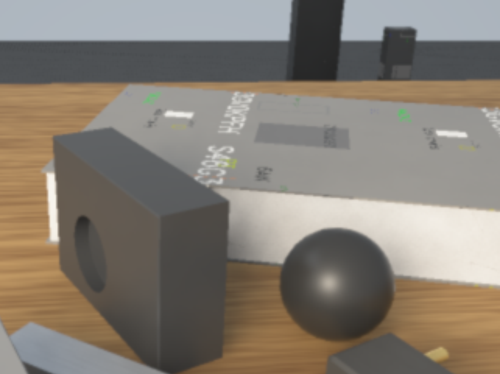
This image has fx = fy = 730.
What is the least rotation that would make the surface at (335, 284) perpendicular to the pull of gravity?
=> 62 deg
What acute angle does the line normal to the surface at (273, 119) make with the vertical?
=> 0 deg
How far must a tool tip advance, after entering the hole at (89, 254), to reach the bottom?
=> 6mm
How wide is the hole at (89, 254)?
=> 29mm
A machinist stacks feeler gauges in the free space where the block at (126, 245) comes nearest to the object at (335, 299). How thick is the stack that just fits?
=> 23mm
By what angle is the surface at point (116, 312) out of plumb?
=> 0 deg
